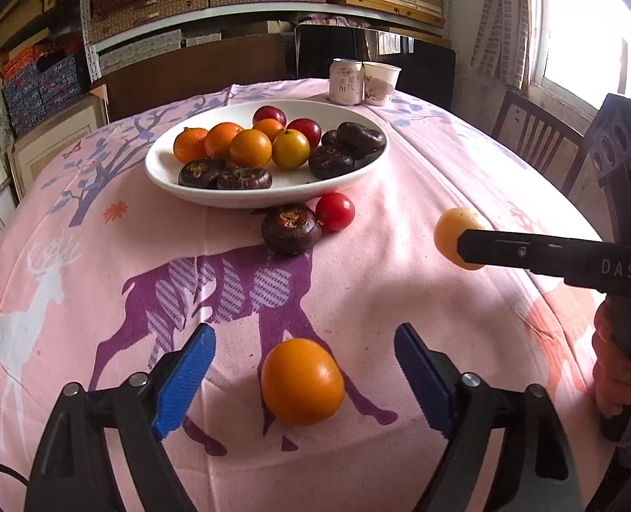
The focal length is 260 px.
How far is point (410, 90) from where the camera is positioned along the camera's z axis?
4.139 ft

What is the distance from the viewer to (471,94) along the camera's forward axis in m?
1.13

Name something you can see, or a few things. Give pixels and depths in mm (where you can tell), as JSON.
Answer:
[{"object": "orange", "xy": [302, 380], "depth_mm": 96}, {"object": "drink can", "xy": [345, 82], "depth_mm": 397}, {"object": "red tomato", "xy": [335, 211], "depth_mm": 183}, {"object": "paper cup", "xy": [379, 84], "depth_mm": 401}, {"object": "white bowl", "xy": [172, 179]}, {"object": "dark chestnut", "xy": [292, 229], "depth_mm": 169}]

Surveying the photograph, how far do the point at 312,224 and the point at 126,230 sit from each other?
0.17m

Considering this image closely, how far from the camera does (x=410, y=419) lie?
0.350ft

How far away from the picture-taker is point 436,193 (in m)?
0.24

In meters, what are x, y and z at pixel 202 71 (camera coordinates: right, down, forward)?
(-0.475, -0.796, 0.837)

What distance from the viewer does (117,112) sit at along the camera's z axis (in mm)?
763

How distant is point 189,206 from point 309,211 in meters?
0.11

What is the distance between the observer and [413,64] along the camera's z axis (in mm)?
1195

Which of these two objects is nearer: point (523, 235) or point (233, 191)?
point (523, 235)

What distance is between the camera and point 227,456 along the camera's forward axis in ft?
0.30

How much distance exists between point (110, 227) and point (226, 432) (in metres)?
0.21

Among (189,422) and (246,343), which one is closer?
(189,422)

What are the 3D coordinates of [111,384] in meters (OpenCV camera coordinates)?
(-0.120, 0.077, 0.105)

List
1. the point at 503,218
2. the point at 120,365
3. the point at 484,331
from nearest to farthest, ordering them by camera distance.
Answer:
1. the point at 120,365
2. the point at 484,331
3. the point at 503,218

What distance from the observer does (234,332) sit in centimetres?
13.9

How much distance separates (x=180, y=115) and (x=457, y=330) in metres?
0.54
